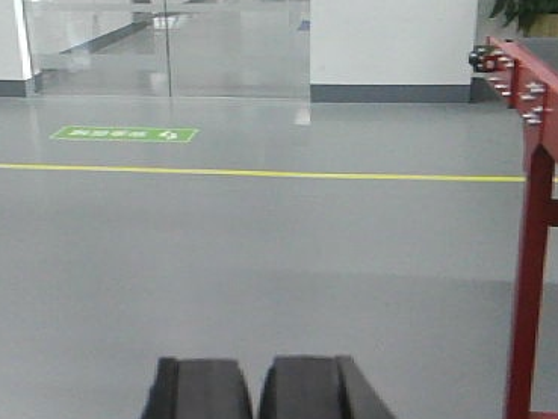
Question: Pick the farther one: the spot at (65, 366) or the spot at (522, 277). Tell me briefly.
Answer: The spot at (65, 366), I'd say.

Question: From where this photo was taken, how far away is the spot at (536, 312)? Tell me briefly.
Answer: Close to 1.35 metres.

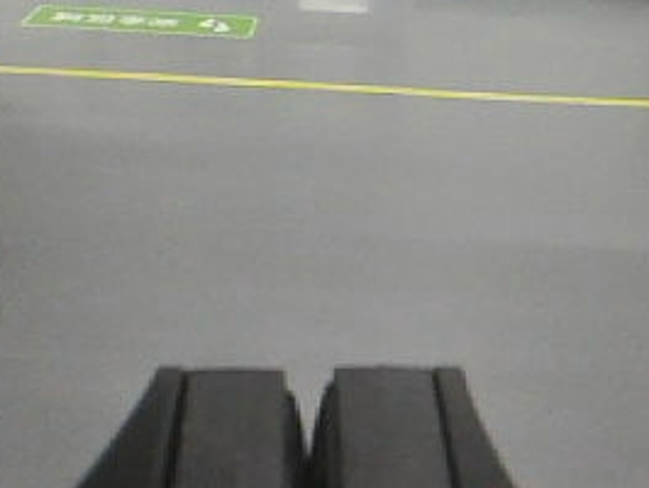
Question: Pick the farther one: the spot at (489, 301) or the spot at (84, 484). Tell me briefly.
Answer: The spot at (489, 301), I'd say.

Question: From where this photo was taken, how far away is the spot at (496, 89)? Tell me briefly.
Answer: Close to 3.30 metres.

